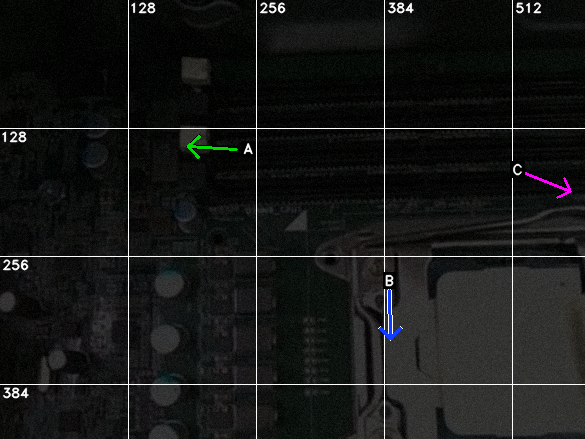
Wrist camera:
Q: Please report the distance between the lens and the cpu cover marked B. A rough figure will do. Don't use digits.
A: One hundred sixty-five millimetres.
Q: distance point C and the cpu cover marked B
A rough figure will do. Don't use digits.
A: Sixty-eight millimetres.
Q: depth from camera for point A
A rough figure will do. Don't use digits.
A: One hundred sixty-nine millimetres.
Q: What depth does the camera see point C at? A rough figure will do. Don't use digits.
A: One hundred seventy-six millimetres.
